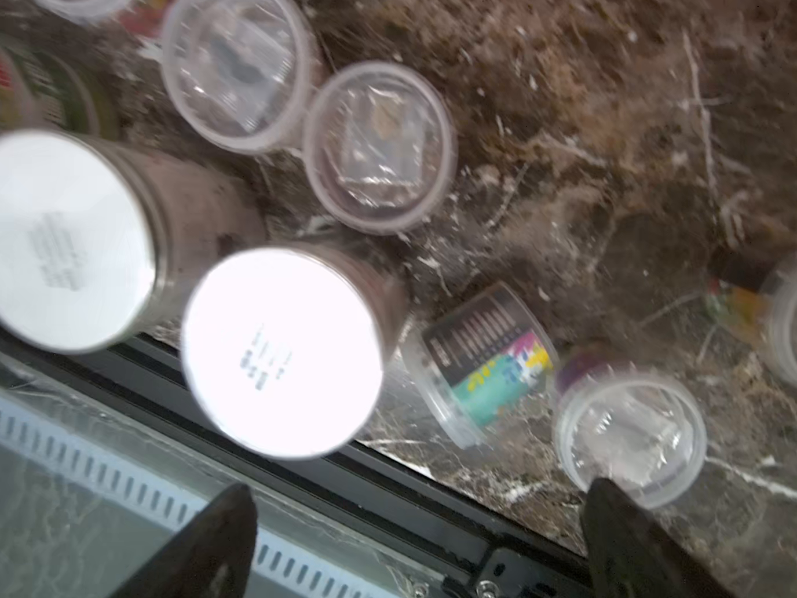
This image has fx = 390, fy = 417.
If a push sent the white-lidded jar @ (91, 228) sliding toward the labelled jar @ (481, 358), which direction would it head from the camera's viewpoint, left or right?

right

To make space for a caption beside the labelled jar @ (481, 358), away from the white-lidded jar @ (91, 228), should the image be padded on the right or left edge?

right

